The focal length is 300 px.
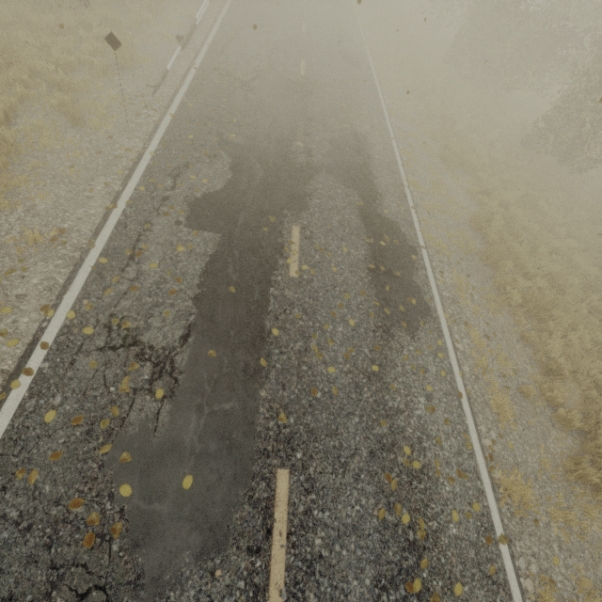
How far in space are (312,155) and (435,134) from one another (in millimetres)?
7033

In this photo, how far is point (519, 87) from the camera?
15.7 m

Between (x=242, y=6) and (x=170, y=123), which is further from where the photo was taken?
(x=242, y=6)

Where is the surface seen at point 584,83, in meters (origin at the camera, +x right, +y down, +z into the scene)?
(10.46, -8.03, 11.10)

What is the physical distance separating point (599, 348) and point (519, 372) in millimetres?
3681

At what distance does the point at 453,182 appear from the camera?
1117cm

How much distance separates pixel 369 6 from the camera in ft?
74.3

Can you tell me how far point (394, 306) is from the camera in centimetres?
667

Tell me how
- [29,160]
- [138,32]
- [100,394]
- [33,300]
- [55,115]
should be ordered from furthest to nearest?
[138,32], [55,115], [29,160], [33,300], [100,394]

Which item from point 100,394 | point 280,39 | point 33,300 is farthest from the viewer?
point 280,39

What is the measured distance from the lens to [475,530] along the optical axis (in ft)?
15.4

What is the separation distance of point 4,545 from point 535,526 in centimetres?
759

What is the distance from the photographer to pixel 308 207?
24.8 ft

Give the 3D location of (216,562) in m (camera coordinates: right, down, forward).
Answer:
(-1.00, 3.11, 3.57)

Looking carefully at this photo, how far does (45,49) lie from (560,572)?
16.5 m

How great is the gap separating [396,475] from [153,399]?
387 cm

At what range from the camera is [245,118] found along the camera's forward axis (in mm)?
8945

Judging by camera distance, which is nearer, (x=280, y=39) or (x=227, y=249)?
(x=227, y=249)

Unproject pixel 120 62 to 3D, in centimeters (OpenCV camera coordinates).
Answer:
(-547, -725, 915)

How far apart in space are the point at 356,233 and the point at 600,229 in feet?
38.7

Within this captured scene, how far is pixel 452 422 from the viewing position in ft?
18.3

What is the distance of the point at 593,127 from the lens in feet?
36.6

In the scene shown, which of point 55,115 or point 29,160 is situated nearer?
point 29,160
